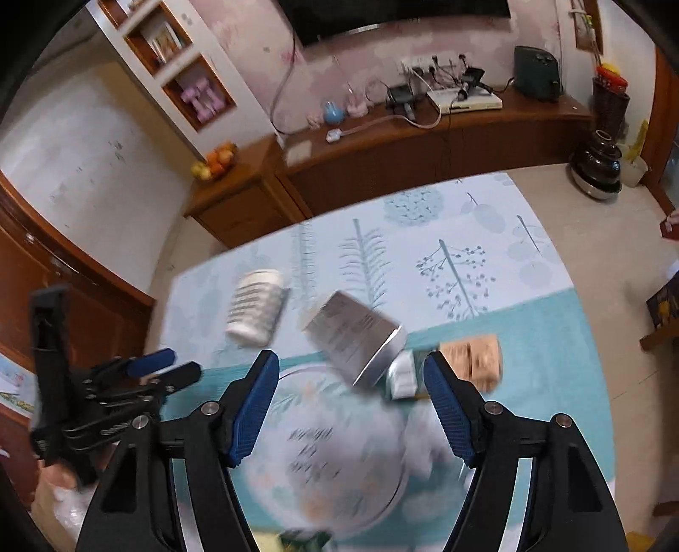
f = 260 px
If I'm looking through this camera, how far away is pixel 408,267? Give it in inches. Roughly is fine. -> 13 inches
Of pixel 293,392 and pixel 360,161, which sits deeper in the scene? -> pixel 360,161
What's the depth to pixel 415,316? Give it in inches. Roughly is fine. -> 12 inches
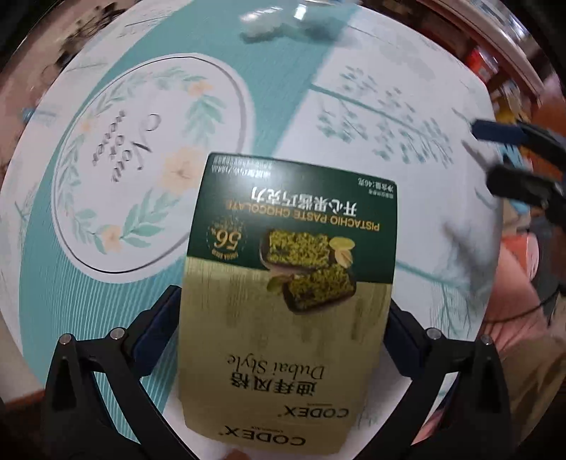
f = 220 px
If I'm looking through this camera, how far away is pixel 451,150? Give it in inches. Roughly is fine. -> 6 inches
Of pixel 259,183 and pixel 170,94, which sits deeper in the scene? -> pixel 170,94
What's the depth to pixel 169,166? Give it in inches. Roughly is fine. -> 5 inches
